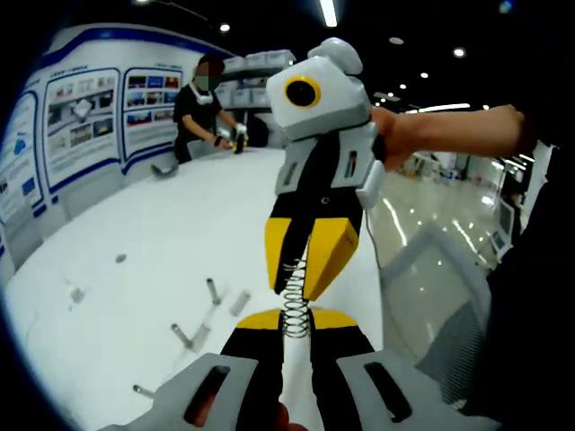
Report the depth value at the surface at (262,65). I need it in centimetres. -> 173.7 cm.
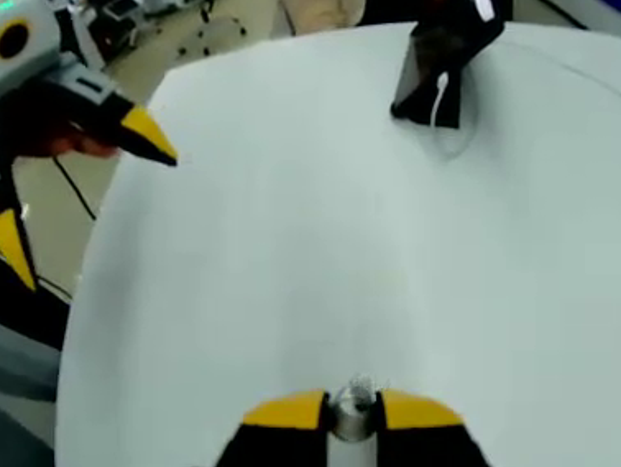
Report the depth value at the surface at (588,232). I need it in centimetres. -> 21.7 cm.
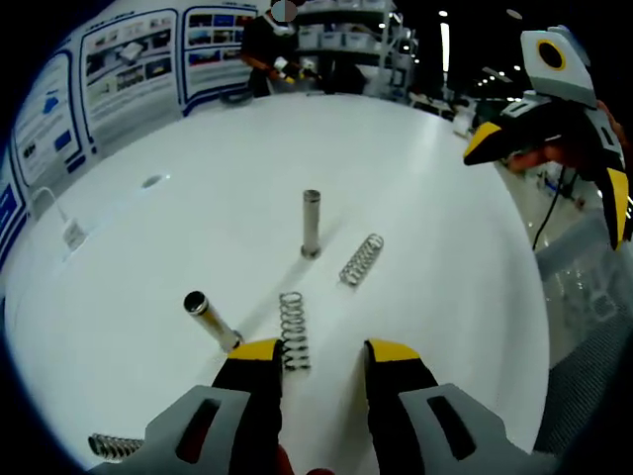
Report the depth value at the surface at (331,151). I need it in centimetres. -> 33.8 cm.
